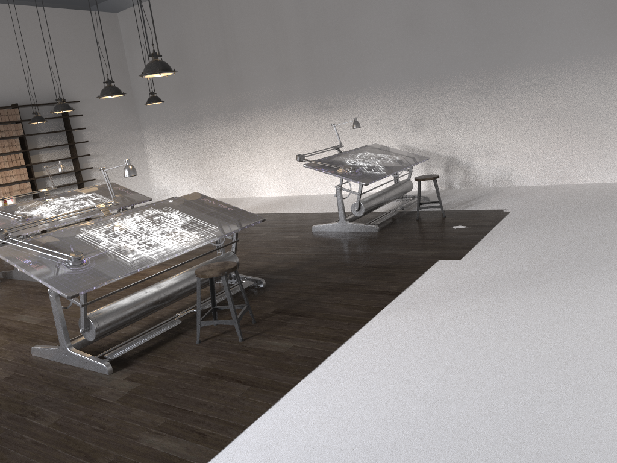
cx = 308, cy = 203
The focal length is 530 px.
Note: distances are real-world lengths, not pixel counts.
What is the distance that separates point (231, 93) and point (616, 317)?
28.3 ft

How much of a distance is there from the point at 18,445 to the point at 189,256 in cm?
381

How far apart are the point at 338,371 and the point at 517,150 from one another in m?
5.84

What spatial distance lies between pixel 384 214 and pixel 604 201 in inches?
104

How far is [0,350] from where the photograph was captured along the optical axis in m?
4.39

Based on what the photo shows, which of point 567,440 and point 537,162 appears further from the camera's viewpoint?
point 537,162

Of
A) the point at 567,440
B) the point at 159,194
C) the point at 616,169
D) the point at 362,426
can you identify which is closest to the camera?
the point at 567,440

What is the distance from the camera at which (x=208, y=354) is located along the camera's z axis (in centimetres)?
372

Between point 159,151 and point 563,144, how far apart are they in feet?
27.8

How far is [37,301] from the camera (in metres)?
5.66

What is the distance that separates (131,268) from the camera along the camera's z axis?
3.84 meters

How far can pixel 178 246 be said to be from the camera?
4268 mm

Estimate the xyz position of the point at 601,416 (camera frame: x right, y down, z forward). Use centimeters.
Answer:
(134, 97, 244)

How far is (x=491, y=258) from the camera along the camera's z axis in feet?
16.1

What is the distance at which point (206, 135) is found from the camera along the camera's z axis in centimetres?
1133

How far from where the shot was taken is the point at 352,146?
9461 mm

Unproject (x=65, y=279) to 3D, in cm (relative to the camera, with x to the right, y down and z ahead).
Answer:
(-163, 51, 359)

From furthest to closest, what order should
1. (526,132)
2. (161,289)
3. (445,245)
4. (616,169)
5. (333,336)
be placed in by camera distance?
(526,132)
(616,169)
(445,245)
(161,289)
(333,336)

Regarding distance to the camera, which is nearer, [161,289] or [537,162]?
[161,289]

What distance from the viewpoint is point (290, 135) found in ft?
33.3

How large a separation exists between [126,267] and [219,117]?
755 cm

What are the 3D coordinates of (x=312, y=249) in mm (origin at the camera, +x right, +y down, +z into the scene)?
(45, 531, 6122)

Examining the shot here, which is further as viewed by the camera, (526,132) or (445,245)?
(526,132)
